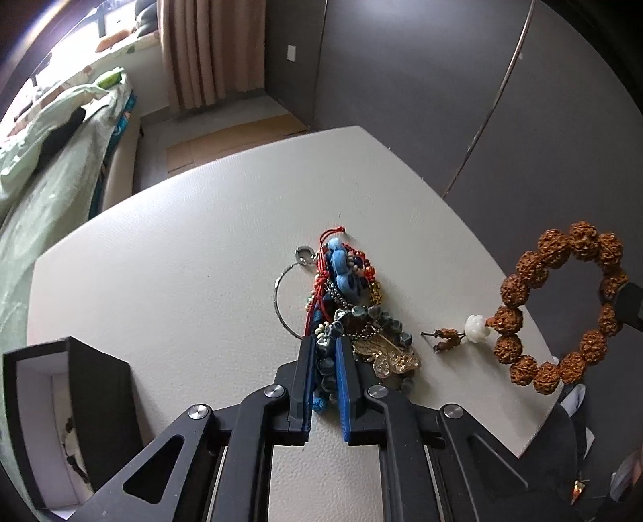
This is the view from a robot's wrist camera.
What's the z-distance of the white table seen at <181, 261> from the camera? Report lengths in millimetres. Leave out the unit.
155

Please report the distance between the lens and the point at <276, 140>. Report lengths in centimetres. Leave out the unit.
95.4

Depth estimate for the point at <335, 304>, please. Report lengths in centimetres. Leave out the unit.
13.6

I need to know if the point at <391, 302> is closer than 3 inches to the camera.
No.

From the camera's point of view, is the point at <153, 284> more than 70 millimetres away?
Yes.

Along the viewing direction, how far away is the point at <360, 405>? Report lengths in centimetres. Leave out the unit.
7.5

